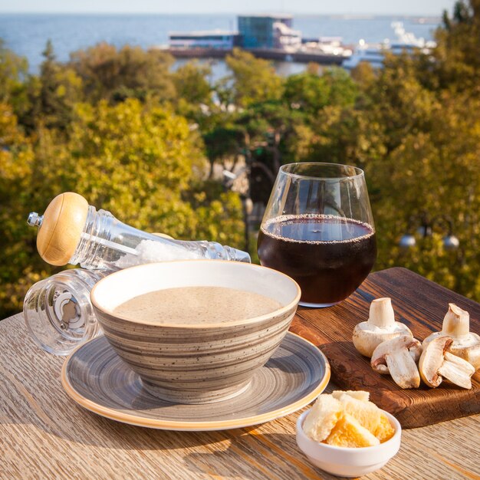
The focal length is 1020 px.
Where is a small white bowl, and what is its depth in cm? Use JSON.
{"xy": [349, 455], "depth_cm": 65.5}
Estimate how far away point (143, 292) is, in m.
0.770
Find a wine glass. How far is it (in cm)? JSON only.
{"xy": [319, 230], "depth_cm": 90.1}
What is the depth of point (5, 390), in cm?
78.9
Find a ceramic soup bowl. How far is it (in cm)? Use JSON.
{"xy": [195, 344], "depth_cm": 68.6}
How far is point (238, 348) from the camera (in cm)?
69.5
